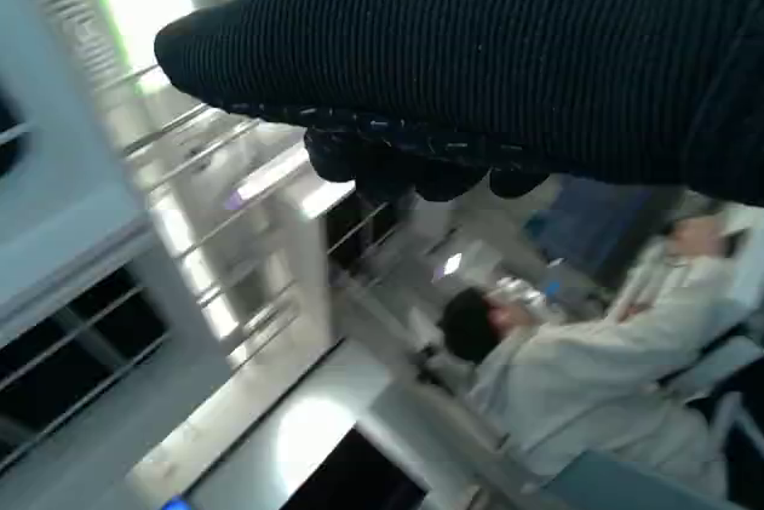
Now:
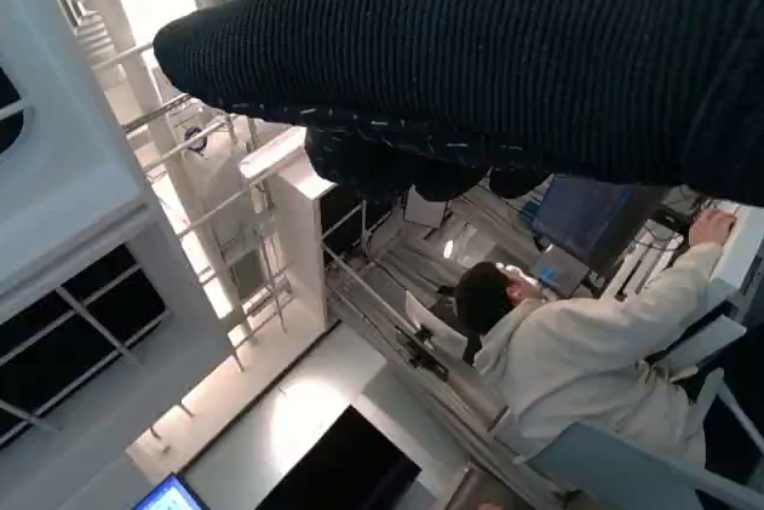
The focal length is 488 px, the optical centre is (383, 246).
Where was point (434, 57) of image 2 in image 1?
moved
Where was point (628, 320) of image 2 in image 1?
[639, 342]
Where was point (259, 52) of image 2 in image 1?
on the gripper
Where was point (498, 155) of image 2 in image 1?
on the gripper
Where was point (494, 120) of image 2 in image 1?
on the gripper
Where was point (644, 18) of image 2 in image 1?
on the gripper
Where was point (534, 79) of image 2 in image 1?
on the gripper
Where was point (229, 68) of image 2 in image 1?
on the gripper
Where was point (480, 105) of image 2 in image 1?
on the gripper
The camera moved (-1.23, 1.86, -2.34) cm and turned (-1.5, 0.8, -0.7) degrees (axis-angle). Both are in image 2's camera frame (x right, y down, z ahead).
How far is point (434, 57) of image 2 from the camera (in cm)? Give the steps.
Match in image 1: it moved, so can't triangulate
Depth ≈ 6.6 cm
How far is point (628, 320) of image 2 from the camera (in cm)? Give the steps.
Match in image 1: (639, 342)
Lens distortion: small
Without the rotation = (639, 342) rotated by (1.5, -0.8, 0.7) degrees = (628, 331)
Disparity in y = 331 − 320 = 11 px
Pixels from centre = 331 − 246 = 85 px
Depth = (focal length × move down − pixels from centre × move ahead) ÷ disparity = (488 × 1.86 − 85 × (-2.34)) ÷ 11 = (907.68 − (-198.9)) ÷ 11 = 1106.58 ÷ 11 = 100.6 cm
